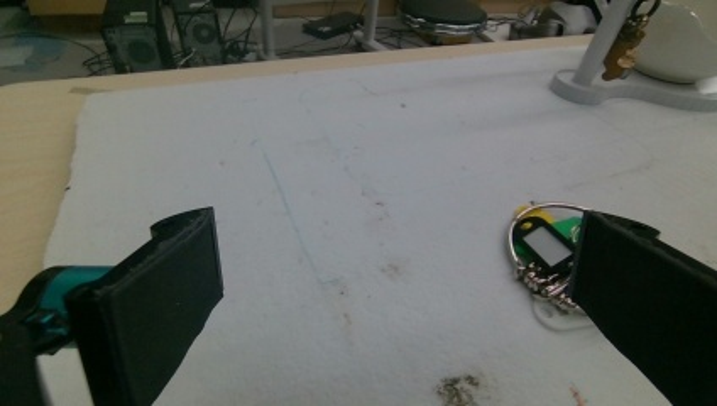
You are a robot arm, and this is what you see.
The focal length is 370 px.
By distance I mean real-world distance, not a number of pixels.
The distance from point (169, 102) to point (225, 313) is 23.0 centimetres.
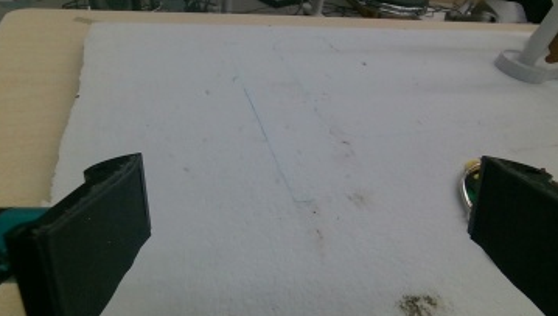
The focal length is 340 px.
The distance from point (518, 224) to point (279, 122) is 20.4 centimetres.
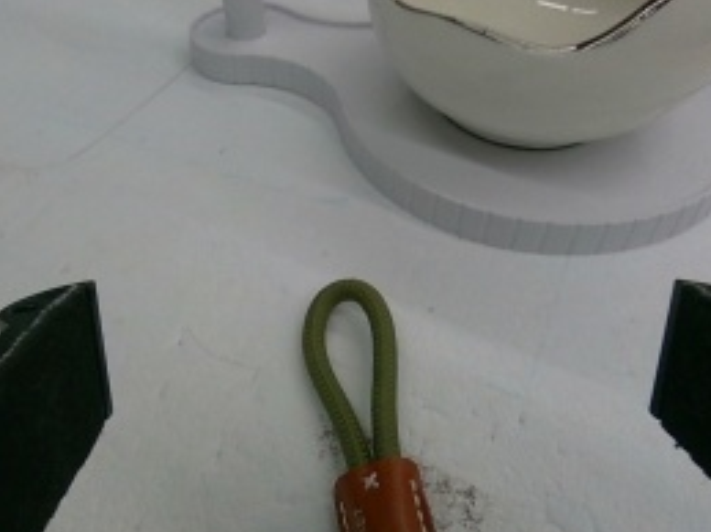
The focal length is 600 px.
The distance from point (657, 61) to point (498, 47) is 4.6 centimetres.
